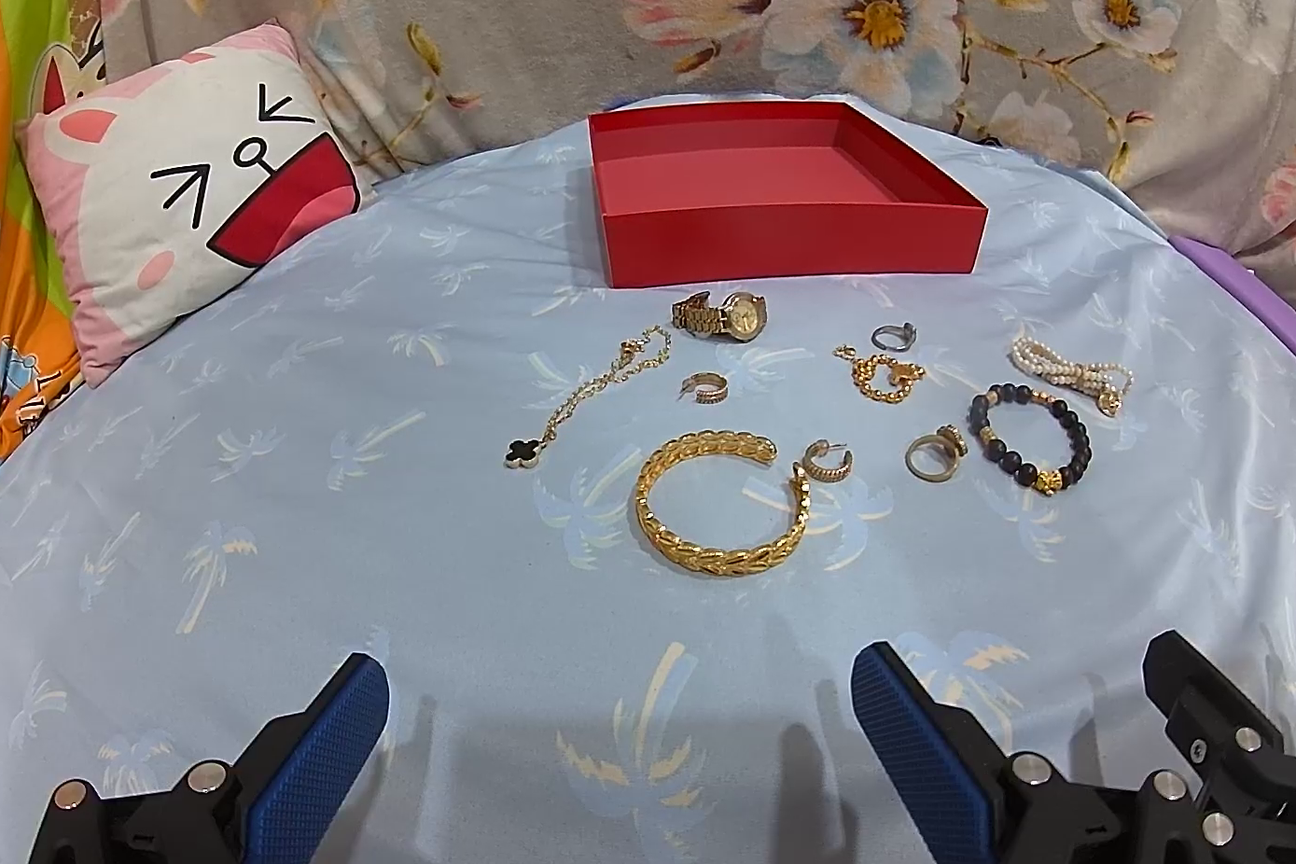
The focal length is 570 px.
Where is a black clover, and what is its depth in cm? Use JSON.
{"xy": [523, 453], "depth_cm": 21.0}
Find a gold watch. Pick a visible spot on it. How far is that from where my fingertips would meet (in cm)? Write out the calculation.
Where the fingertips would meet: at (613, 633), depth ≈ 13.1 cm
Gold watch: at (736, 318), depth ≈ 25.4 cm
Forward = object depth - fingertip depth = 25.4 - 13.1 = 12.3 cm
Right of the fingertips ≈ 5.7 cm
Down from the fingertips ≈ -11.2 cm
Total distance = √(forward² + right² + down²) = √(12.3² + 5.7² + (-11.2)²) = 17.6 cm
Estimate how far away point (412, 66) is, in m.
0.481
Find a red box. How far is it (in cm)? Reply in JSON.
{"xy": [705, 192], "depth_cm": 39.5}
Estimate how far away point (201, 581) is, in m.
0.180
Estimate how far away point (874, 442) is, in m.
0.200
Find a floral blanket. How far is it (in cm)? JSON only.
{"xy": [503, 6], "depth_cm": 42.6}
